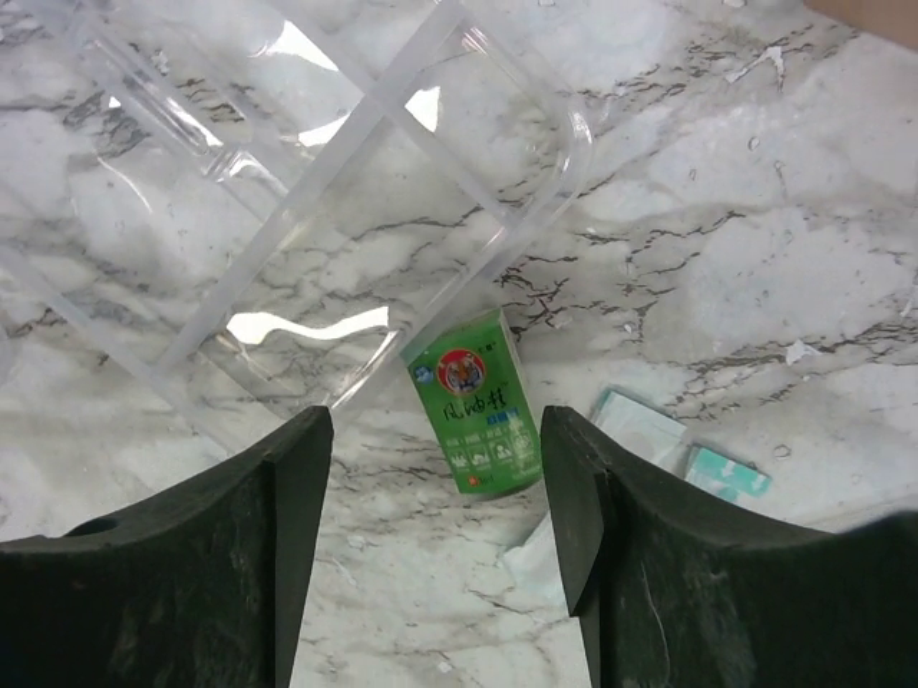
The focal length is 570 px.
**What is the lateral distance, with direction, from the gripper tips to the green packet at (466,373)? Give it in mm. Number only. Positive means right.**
+9

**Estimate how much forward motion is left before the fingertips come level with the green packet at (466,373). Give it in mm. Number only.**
25

